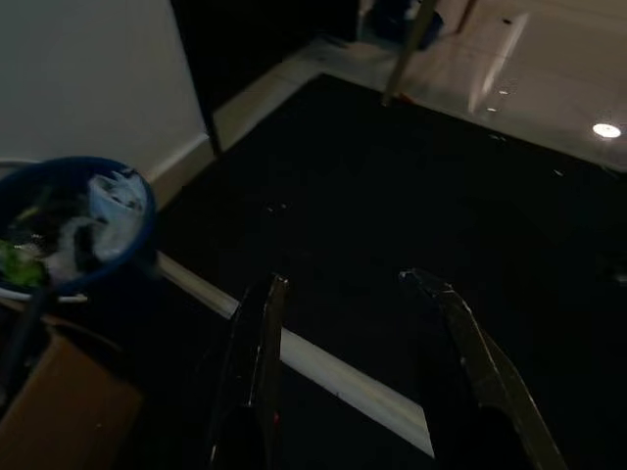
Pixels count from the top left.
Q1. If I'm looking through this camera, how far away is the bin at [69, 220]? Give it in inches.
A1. That's 27 inches.

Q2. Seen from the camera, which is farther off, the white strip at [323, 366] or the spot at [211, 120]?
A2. The spot at [211, 120].

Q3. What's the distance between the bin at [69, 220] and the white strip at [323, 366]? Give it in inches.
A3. Around 21 inches, point to point.

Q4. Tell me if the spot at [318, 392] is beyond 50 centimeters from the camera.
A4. Yes

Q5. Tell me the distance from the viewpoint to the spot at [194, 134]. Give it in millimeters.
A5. Close to 1064 millimeters.

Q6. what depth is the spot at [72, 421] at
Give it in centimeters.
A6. Somewhere near 55 centimeters.

